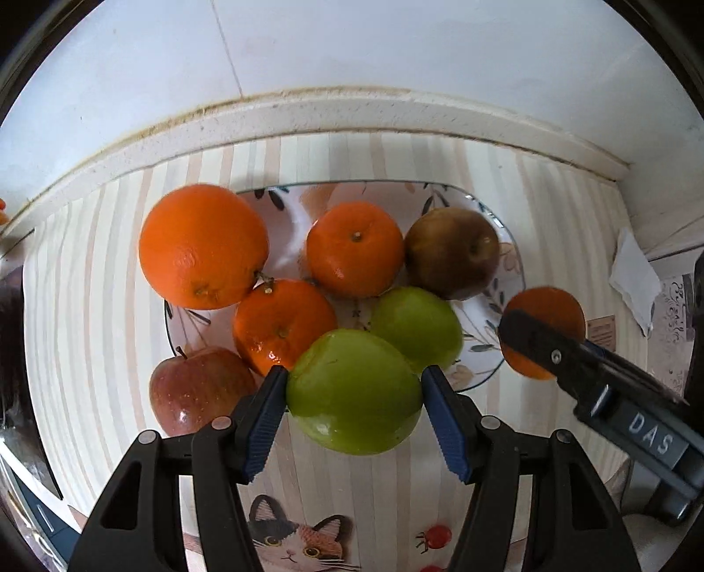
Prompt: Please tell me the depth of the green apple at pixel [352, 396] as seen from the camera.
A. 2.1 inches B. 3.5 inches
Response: B. 3.5 inches

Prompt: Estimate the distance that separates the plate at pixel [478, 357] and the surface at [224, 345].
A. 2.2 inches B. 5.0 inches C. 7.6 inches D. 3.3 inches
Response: C. 7.6 inches

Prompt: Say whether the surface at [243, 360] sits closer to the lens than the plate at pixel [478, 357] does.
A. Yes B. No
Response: A. Yes

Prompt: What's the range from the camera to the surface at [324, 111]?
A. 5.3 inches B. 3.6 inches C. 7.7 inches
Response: C. 7.7 inches

